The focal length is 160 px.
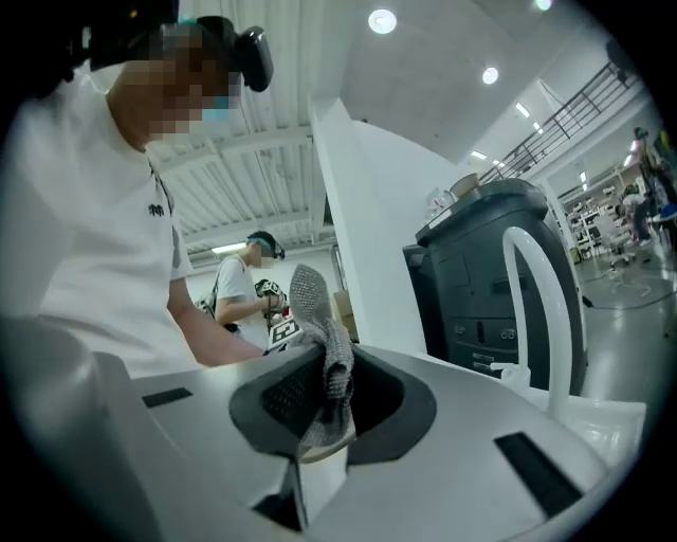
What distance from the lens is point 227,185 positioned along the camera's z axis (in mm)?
1824

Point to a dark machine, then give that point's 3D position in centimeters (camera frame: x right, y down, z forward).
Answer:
[481,275], at (50.2, 2.6, 44.7)

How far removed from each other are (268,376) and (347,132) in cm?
119.4

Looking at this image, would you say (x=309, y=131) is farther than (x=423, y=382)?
Yes

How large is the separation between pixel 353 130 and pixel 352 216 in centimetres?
67.9

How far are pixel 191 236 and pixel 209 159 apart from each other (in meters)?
2.084

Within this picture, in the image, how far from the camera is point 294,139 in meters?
1.356

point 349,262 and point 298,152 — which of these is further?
point 298,152

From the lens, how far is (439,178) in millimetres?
2089

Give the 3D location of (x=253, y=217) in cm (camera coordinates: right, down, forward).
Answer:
(-153.1, -92.0, 263.0)

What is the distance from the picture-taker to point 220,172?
1.567 meters

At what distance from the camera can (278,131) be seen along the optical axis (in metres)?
1.322

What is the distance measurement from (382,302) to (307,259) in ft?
10.451

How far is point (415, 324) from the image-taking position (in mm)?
619

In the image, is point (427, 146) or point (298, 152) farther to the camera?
point (427, 146)

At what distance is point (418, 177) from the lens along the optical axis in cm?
201.8

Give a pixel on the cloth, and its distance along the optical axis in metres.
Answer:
(337, 351), 0.090 metres

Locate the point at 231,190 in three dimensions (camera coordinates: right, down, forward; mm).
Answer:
(-1535, -1127, 1916)

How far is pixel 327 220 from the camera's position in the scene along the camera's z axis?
3.129 meters
